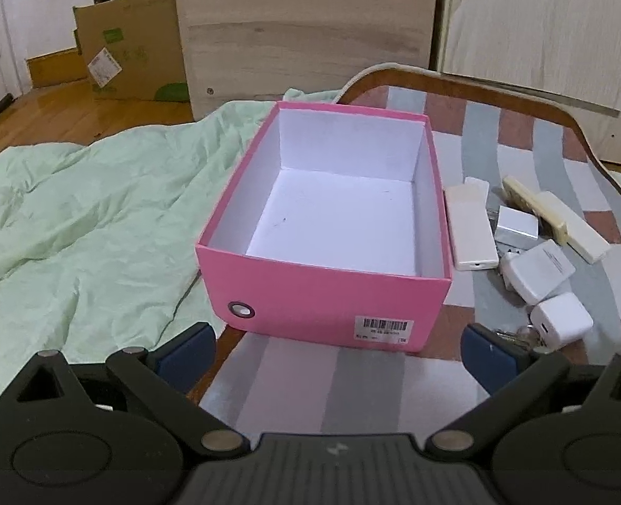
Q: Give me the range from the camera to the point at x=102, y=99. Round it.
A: 35 in
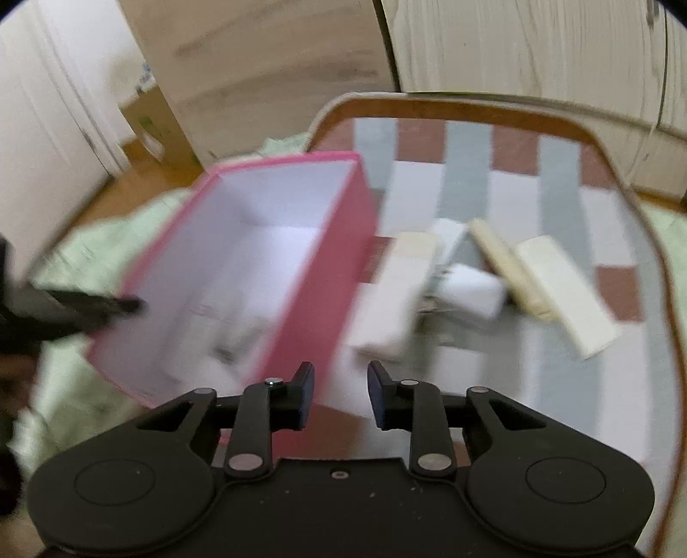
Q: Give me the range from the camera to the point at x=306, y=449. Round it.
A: 10 in
